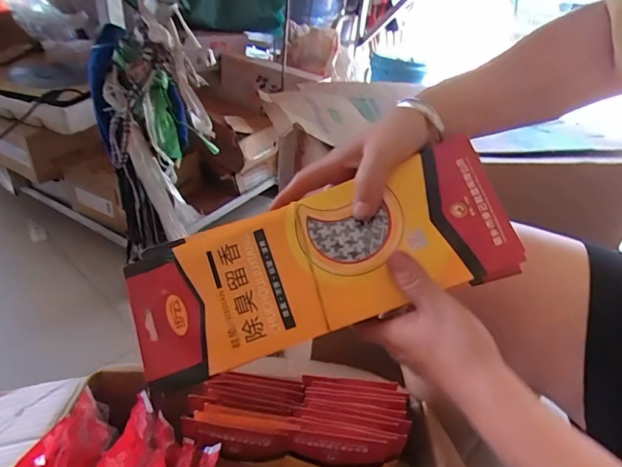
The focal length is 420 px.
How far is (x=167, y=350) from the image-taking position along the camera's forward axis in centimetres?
32.7

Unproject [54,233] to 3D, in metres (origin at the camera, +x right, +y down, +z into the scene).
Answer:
(-0.708, -0.001, 1.160)

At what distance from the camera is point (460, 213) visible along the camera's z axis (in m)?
0.321

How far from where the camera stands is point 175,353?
32.6cm

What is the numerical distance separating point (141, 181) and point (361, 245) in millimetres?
614

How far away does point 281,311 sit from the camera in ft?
1.068

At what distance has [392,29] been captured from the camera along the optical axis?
6.281 feet

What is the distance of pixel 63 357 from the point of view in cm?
100.2

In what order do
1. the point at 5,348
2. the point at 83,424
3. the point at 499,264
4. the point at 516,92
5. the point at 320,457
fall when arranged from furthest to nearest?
the point at 5,348, the point at 320,457, the point at 83,424, the point at 516,92, the point at 499,264

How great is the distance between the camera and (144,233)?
35.02 inches

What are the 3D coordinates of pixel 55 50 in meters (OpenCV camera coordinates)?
(-0.695, -0.496, 1.142)

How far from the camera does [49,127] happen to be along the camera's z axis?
92.1 cm

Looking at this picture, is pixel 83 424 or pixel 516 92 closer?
pixel 516 92

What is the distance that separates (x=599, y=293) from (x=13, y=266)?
4.164 feet

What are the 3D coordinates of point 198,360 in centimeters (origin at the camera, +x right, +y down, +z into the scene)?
(-8.7, 9.8, 32.6)

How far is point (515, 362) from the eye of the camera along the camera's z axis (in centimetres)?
40.3

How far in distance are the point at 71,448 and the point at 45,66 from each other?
1.037 m

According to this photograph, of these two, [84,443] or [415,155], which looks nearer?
[415,155]

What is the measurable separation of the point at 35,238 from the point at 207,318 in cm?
105.1

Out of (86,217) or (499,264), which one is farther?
(86,217)

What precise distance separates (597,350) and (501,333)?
0.276 ft

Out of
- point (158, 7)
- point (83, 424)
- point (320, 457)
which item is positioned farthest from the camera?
point (158, 7)

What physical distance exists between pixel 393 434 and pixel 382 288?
0.187 meters
